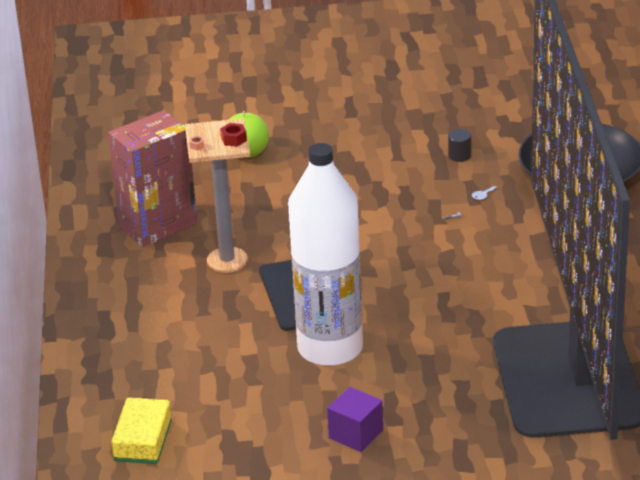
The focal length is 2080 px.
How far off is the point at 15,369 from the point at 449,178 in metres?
0.700

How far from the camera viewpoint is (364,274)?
9.532ft

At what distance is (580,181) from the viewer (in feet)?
8.049

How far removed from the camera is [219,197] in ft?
9.406

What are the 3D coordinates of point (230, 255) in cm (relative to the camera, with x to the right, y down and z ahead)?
(-12.6, 2.2, 292.6)

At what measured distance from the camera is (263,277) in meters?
2.896

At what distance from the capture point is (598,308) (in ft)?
7.892

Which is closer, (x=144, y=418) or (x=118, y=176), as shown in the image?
(x=144, y=418)

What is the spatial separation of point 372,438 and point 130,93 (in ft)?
3.093

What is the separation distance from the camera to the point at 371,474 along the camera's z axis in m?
2.565

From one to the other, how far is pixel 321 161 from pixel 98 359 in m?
0.434

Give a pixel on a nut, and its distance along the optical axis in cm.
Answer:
(233,134), 279.6 cm

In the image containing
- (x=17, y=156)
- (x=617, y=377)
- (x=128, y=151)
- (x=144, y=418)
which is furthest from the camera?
(x=17, y=156)

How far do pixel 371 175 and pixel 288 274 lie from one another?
0.282 meters

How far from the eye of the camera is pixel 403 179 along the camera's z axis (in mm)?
3096

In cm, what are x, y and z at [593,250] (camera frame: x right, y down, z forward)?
(31.7, 1.2, 240.6)

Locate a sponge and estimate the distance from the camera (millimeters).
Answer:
(141, 431), 2598 millimeters

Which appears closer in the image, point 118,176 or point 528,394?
point 528,394

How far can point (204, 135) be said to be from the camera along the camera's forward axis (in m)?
2.829
